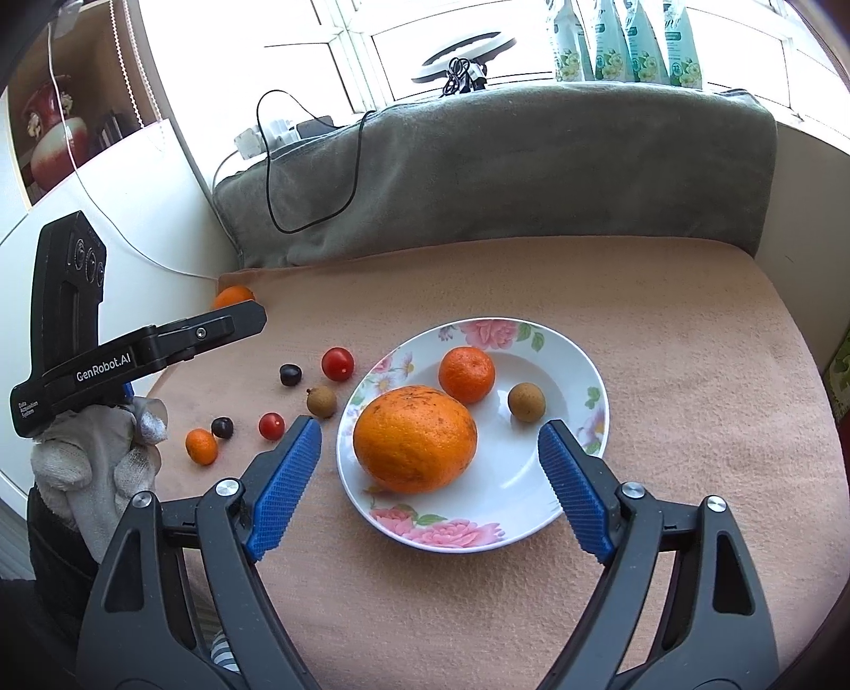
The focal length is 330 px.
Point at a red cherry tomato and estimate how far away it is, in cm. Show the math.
Position in the image: (338, 362)
Endpoints: (337, 347), (337, 381)
Size in pixels = 381 − 347 = 34 px
Real size ≈ 3.2 cm
Distance = focal length × real size / size in pixels = 330 × 3.2 / 34 = 31.1 cm
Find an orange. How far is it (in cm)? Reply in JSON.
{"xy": [414, 439], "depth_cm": 16.0}
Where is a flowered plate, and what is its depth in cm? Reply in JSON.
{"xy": [503, 499], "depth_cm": 17.0}
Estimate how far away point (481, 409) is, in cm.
23.2
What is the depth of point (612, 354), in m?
0.232
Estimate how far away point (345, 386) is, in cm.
29.9
